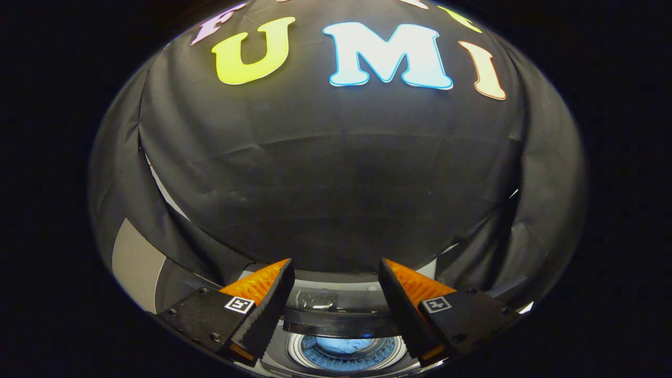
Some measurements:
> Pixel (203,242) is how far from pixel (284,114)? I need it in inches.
In the real scene, pixel (284,114) and pixel (203,242) are separated by 31.5 inches, point to point.
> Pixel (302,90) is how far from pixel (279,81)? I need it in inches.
In the real scene, pixel (279,81) and pixel (302,90) are separated by 3.3 inches, point to point.
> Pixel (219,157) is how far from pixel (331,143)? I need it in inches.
In the real scene, pixel (331,143) and pixel (219,157) are separated by 17.1 inches, point to point.
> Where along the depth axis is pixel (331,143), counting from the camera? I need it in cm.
Pixel (331,143) lies at roughly 50.6 centimeters from the camera.
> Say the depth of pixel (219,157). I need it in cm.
The camera is separated from pixel (219,157) by 52.3 centimeters.
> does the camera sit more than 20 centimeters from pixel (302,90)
Yes
